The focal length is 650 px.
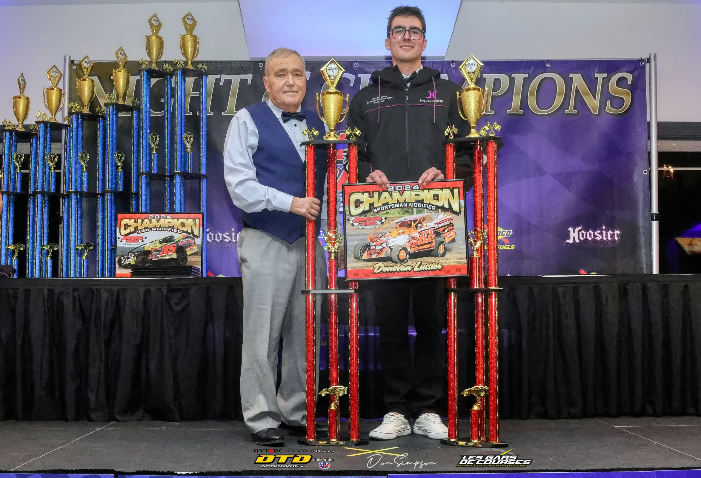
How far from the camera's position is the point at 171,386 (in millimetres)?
2963

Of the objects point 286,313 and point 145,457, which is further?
point 286,313

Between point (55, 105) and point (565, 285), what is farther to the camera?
point (55, 105)

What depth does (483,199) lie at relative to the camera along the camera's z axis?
240cm

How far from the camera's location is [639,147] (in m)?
4.23

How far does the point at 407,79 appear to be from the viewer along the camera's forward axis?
104 inches

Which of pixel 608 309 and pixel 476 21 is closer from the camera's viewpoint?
pixel 608 309

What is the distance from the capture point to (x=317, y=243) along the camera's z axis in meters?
2.48

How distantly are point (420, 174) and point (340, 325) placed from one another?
38.0 inches

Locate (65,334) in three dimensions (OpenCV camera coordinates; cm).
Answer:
(-130, 44, 300)

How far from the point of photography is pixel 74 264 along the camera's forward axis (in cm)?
421

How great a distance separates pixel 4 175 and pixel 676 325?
13.6 feet

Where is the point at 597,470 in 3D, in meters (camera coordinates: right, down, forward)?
(0.71, 0.67, 1.88)

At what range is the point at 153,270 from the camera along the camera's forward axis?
125 inches

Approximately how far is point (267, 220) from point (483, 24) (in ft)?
9.96

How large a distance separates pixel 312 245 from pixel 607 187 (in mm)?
2596

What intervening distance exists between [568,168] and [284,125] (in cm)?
239

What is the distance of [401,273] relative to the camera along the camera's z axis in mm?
2256

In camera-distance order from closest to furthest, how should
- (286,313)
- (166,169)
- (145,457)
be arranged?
1. (145,457)
2. (286,313)
3. (166,169)

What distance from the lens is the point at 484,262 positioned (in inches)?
96.0

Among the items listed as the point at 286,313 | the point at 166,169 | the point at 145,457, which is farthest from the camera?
the point at 166,169

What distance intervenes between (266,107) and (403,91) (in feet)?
1.81

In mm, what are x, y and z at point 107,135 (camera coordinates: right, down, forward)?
(-1593, -680, 4297)
